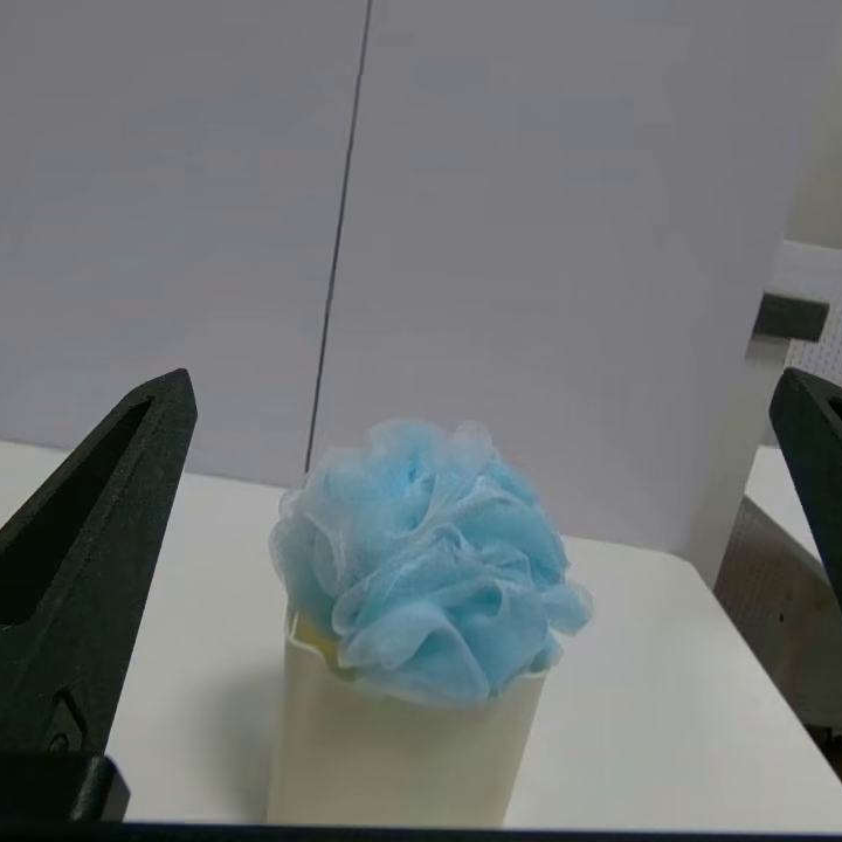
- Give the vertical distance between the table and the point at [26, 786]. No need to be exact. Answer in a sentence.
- Its height is 0.27m.
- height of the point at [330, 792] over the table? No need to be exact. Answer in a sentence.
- Its height is 0.05m.
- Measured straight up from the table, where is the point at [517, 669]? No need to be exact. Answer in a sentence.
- It's 0.13m up.
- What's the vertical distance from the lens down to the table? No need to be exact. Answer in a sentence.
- The camera is at 0.31m.
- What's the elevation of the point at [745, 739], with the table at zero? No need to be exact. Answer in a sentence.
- Its height is 0.00m.
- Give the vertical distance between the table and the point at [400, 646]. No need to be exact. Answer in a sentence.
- It's 0.15m up.
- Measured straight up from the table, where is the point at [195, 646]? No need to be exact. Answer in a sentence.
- It's 0.00m up.
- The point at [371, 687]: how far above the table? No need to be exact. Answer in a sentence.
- Its height is 0.12m.
